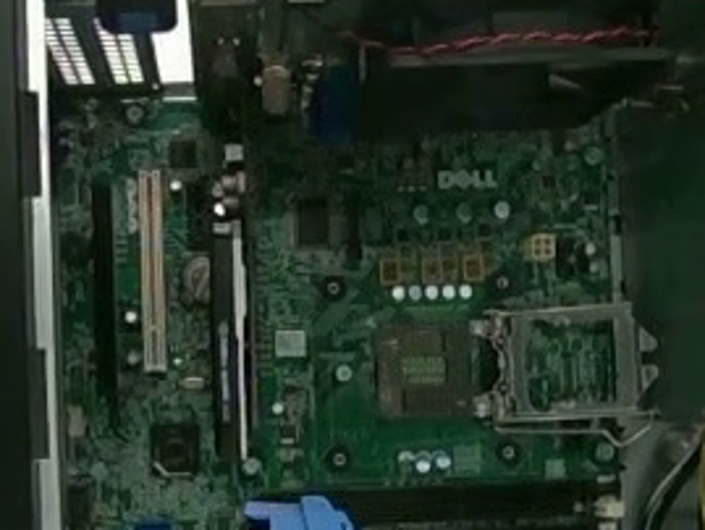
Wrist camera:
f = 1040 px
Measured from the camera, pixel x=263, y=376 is 17.9 inches away.
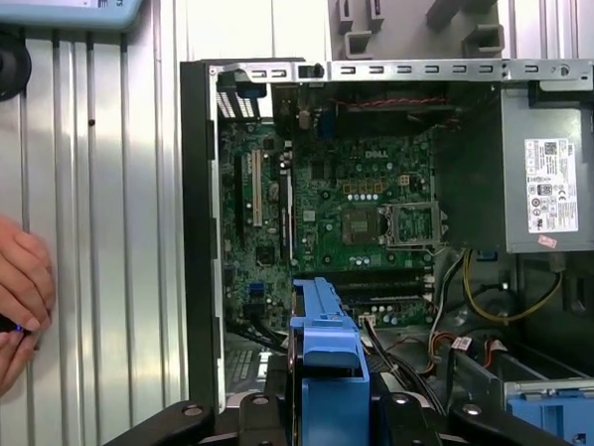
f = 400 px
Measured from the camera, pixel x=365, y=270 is 18.0 inches away.
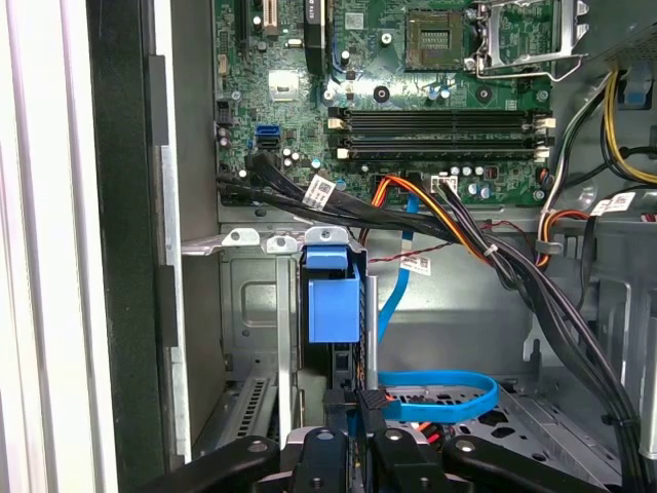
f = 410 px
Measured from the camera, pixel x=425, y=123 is 11.5 inches away.
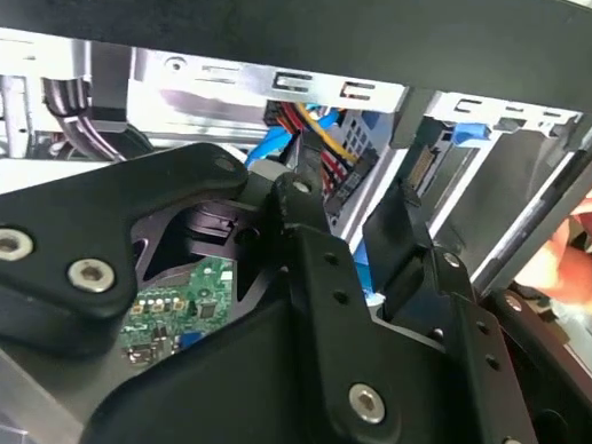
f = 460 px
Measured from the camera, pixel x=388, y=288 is 5.4 inches away.
